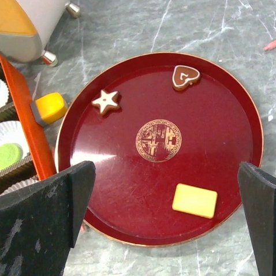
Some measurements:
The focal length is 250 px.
Q: Can I get the width of the yellow rectangle at pixel <194, 200> (cm)? Leave out the unit.
A: 3.5
Q: How long would the yellow rectangle at pixel <194, 200> be if I held it up to a ruler (cm)? Leave out the unit.
A: 5.7
Q: In three-dimensional space, how far apart are the orange box at pixel <31, 129> and the patterned disc at pixel <159, 140> (cm)? Leave out the unit.
A: 18.9
Q: Distance of the red plate at pixel <227, 132> from the lens (cm)? Leave out the unit.
A: 37.7
